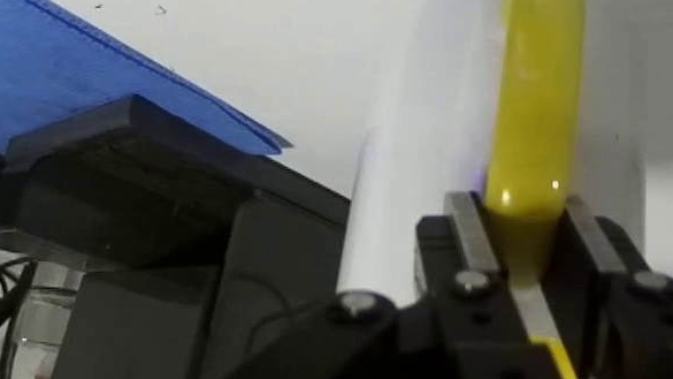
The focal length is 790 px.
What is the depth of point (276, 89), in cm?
41.1
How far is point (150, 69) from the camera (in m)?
0.41
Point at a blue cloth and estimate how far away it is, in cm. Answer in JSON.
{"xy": [39, 55], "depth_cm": 41.8}
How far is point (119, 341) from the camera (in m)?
0.50
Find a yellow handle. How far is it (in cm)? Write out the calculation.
Position in the image: (538, 83)
Opposite edges: (495, 117), (577, 125)
Apparent size = sqrt((577 - 495)^2 + (125 - 117)^2) = 82 px
True size: about 1.6 cm
Distance from the camera = focal length * true size / apparent size = 790 * 1.6 / 82 = 15.4 cm
